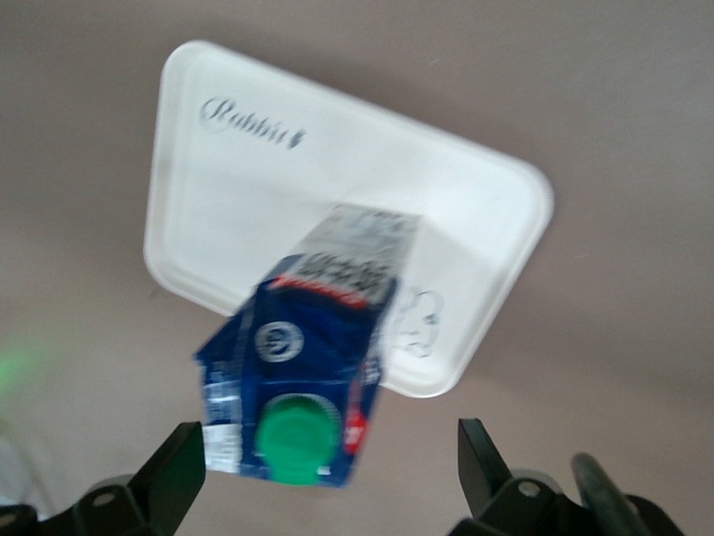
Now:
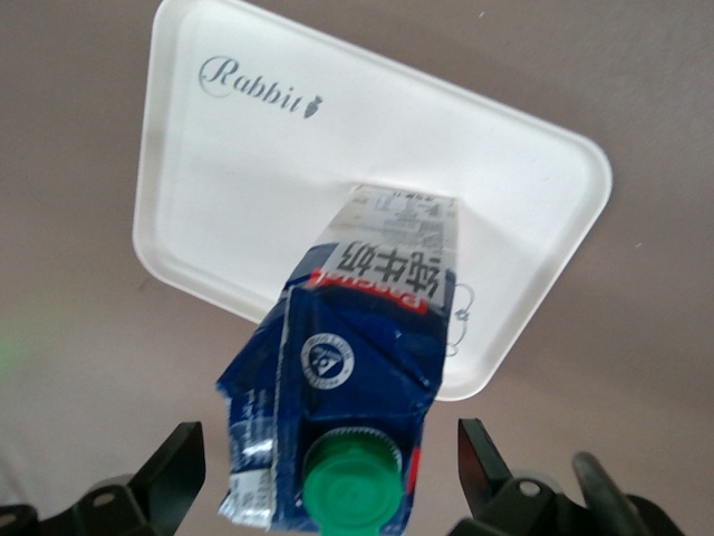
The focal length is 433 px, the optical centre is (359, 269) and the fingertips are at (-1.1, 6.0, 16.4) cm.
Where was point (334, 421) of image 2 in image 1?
[282, 387]
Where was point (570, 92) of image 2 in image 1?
[512, 124]
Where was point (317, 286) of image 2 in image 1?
[277, 286]
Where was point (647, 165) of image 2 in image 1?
[583, 186]
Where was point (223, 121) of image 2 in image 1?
[221, 151]
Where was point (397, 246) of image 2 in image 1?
[355, 256]
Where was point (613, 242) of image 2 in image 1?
[558, 254]
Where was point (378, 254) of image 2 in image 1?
[336, 262]
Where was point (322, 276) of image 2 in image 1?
[282, 279]
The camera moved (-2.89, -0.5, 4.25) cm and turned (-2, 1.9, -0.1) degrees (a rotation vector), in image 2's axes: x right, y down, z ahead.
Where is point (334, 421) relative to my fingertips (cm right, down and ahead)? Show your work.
Same point in image 1: (282, 387)
Lens distortion: small
Corrected for the turn = (282, 387) rotated by (2, -1.9, 0.1) degrees = (268, 371)
Disparity in x = 268 - 334 = -66 px
Pixels from centre = 268 - 359 = -91 px
Depth = (focal length × move right - pixels from centre × move ahead) / disparity = (433 × (-2.89) - (-91) × 4.25) / (-66) = (-1251.37 - (-386.75)) / (-66) = -864.62 / (-66) = 13.1 cm
Right of the camera = (x - centre x) × depth / focal length = (334 - 359) × 13.1 / 433 = -0.8 cm
Down from the camera = (y - centre y) × depth / focal length = (421 - 269) × 13.1 / 433 = 4.6 cm
Offset = (right, down, depth) - fingertips = (-0.8, 4.6, 13.1) - (-1.1, 6.0, 16.4) = (0.3, -1.4, -3.3) cm
Between the fingers? maybe
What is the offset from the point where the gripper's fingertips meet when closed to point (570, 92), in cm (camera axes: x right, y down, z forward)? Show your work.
Same point in image 1: (512, 124)
Lens distortion: small
Corrected for the turn = (512, 124) rotated by (2, -1.9, 0.1) degrees = (498, 109)
Disparity in x = 498 - 570 = -72 px
Pixels from centre = 498 - 359 = 139 px
Depth = (focal length × move right - pixels from centre × move ahead) / disparity = (433 × (-2.89) - 139 × 4.25) / (-72) = (-1251.37 - 590.75) / (-72) = -1842.12 / (-72) = 25.6 cm
Right of the camera ≈ 12.6 cm
Down from the camera ≈ -10.6 cm
Offset = (right, down, depth) - fingertips = (12.6, -10.6, 25.6) - (-1.1, 6.0, 16.4) = (13.7, -16.6, 9.2) cm
Between the fingers? no
